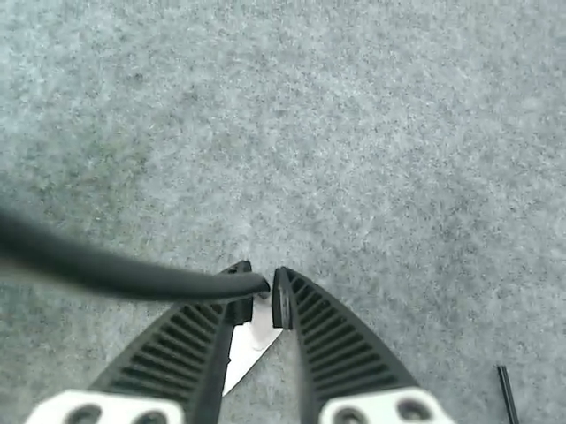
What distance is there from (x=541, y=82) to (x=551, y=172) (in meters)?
0.063

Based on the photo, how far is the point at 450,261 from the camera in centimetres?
21.2

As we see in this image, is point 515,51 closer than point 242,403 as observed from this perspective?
No

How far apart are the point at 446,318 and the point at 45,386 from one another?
0.614ft

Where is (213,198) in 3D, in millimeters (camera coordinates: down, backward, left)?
(-7, -203, 40)

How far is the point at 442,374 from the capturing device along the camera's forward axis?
0.637 feet

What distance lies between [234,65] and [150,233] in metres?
0.106

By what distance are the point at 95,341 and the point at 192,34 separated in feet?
0.560

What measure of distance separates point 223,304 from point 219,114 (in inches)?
5.32

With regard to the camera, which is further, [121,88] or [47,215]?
[121,88]

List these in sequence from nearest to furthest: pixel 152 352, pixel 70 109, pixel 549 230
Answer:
pixel 152 352 < pixel 70 109 < pixel 549 230

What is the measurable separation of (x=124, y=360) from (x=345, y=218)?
144 millimetres

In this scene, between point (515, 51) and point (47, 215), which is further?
point (515, 51)

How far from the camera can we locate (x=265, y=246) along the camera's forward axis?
0.200 m

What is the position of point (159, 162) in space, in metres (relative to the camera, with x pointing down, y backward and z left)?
(-0.026, -0.205, 0.067)

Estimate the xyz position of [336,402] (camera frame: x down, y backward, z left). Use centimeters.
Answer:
(3.7, -7.8, -0.9)

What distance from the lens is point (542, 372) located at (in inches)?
7.94

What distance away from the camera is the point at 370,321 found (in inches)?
7.74

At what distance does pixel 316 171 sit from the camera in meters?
0.216

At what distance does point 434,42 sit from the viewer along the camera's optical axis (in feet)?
0.832

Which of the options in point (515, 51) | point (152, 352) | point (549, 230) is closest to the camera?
point (152, 352)

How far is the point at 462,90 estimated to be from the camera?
246 mm

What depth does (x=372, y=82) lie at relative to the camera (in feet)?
0.781
